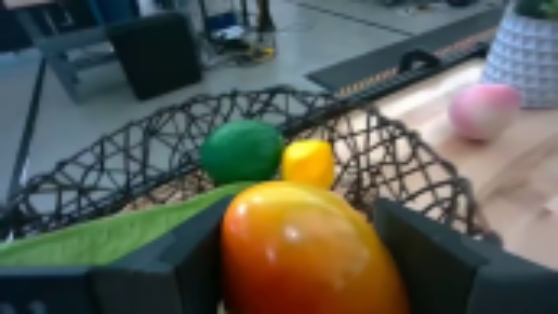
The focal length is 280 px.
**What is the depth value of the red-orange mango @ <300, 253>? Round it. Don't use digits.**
three inches

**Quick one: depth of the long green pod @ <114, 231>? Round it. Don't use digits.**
seven inches

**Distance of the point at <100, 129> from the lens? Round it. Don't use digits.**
seventy-seven inches

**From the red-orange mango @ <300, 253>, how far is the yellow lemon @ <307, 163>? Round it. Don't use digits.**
seven inches

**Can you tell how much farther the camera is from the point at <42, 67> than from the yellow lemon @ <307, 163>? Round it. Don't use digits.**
one hundred ten inches

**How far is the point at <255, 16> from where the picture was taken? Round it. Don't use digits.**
one hundred thirty-six inches

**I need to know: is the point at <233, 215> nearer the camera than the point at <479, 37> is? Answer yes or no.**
yes

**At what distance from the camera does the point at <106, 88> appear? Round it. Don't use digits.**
ninety-eight inches

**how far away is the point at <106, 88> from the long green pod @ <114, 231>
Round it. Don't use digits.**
one hundred eleven inches

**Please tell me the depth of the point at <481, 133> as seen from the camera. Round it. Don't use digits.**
fourteen inches

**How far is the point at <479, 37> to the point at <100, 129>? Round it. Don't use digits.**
one hundred thirty-seven inches

